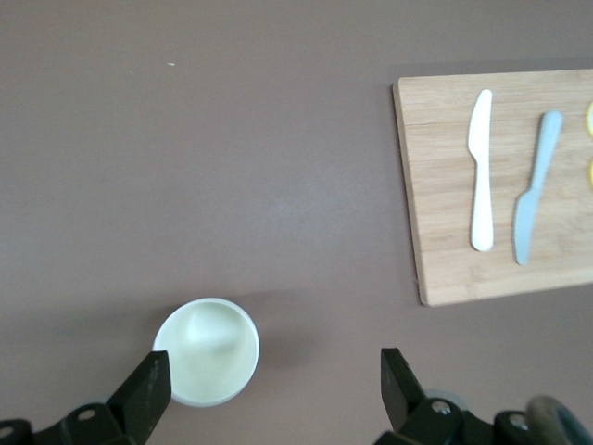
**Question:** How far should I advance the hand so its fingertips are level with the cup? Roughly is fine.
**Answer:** 146 mm

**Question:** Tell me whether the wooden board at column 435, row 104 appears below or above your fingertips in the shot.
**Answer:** above

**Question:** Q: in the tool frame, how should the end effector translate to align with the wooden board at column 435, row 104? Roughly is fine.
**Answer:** 158 mm right / 160 mm up

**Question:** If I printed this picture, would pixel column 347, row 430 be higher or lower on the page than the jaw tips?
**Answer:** lower

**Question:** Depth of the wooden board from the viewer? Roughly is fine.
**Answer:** 376 mm

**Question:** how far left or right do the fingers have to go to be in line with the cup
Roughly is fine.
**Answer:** 67 mm left

